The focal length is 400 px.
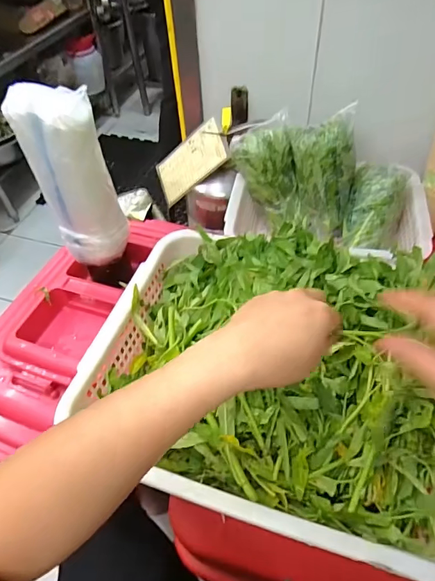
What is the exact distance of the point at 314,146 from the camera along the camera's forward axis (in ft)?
2.108

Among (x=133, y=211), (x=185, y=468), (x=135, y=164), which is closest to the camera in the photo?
(x=185, y=468)

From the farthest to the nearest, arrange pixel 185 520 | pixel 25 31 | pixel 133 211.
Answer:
1. pixel 25 31
2. pixel 133 211
3. pixel 185 520

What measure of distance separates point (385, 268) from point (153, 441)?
361mm

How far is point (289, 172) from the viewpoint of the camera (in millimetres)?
692

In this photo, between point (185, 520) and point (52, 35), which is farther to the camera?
point (52, 35)

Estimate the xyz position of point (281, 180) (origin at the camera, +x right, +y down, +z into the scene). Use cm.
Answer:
(11.0, -18.6, 68.3)

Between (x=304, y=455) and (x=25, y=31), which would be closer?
(x=304, y=455)

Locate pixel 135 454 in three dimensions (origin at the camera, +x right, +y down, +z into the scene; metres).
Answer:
(-0.051, 0.101, 0.248)

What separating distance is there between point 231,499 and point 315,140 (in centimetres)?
52.8

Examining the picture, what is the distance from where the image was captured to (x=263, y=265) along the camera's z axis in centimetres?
51.9

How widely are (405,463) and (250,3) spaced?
2.305ft

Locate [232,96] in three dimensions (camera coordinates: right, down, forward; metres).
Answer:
(0.029, -0.376, 0.781)

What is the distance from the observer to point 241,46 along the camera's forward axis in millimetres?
709

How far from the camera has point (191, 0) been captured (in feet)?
2.254

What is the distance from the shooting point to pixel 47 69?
1.716 metres

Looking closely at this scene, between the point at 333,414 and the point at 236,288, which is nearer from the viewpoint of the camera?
the point at 333,414

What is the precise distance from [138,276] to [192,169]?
0.334 meters

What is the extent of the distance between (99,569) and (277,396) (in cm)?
31.0

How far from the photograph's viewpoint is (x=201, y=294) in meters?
0.543

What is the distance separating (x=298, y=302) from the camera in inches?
11.65

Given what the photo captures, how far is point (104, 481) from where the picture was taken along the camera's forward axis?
23.5 centimetres

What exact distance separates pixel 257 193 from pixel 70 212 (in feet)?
1.036
